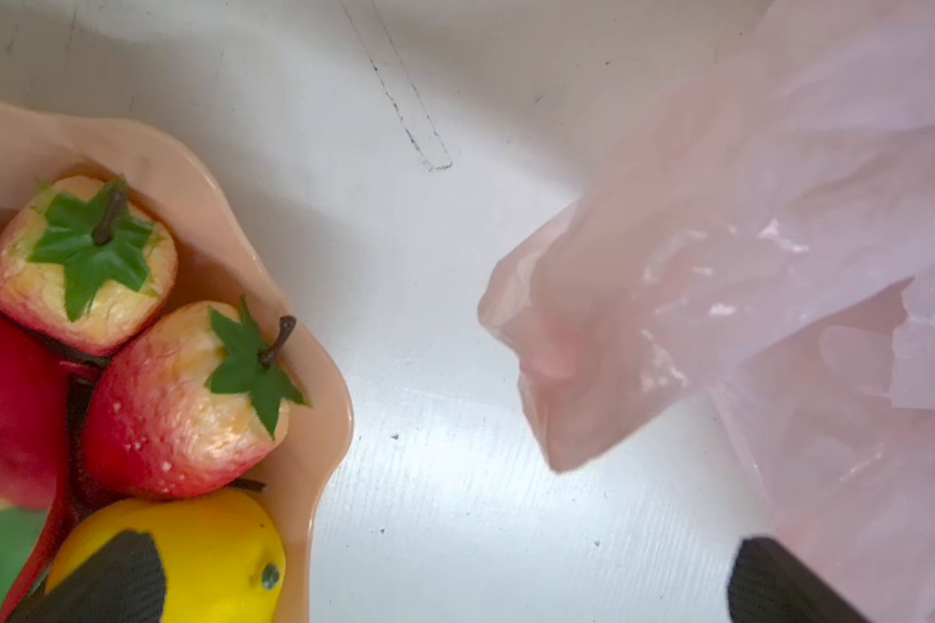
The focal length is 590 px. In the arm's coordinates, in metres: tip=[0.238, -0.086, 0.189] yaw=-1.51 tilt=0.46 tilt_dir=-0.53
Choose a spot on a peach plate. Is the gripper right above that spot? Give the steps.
Peach plate: pixel (324, 433)
Where the gripper would land: (344, 319)
Gap right in the picture: about -0.013 m
Gap up in the picture: about -0.025 m
Picture right, in the arm's axes = (cos(yaw), sin(yaw)) = (cos(-1.51), sin(-1.51)) = (0.061, -0.998)
Picture up, in the arm's axes = (-sin(yaw), cos(yaw)) = (0.998, 0.061)
Move = gap right * picture right + gap up * picture up = -0.013 * (0.061, -0.998) + (-0.025) * (0.998, 0.061) = (-0.026, 0.011) m
Target = tip + move = (0.238, -0.086) + (-0.026, 0.011) = (0.212, -0.075) m
Length of the move = sqrt((-0.026)^2 + 0.011^2) = 0.028 m
Lined up (within 0.02 m)? 0.028 >= 0.02, so no
